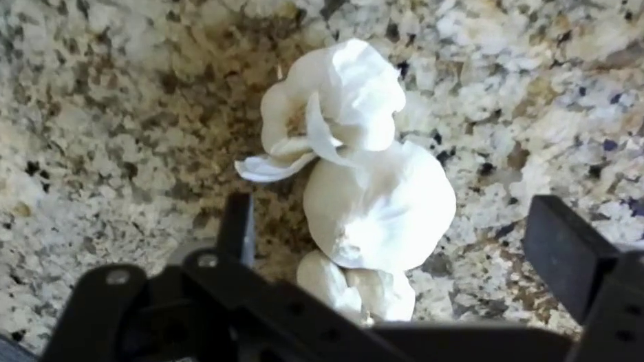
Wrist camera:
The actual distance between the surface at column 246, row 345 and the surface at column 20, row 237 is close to 200 mm.
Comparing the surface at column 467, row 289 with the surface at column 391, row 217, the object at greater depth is the surface at column 467, row 289.
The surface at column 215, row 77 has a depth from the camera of 210 mm.
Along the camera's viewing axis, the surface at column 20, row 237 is 243 mm out.
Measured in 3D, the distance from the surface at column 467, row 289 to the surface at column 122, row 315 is 191 mm.
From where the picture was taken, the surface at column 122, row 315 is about 94 mm away.
